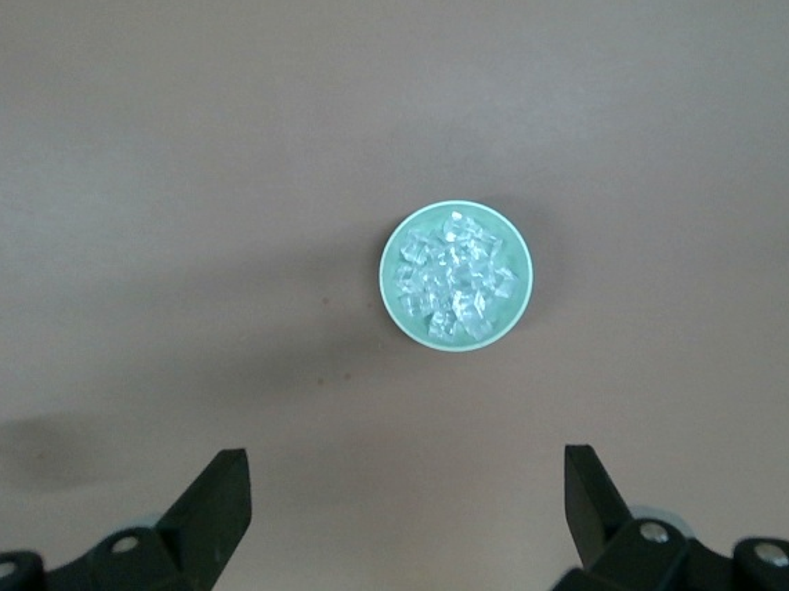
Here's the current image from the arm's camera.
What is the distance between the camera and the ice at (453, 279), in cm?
It's about 48.7 centimetres away.
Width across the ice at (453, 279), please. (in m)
I'd put it at 0.100 metres.
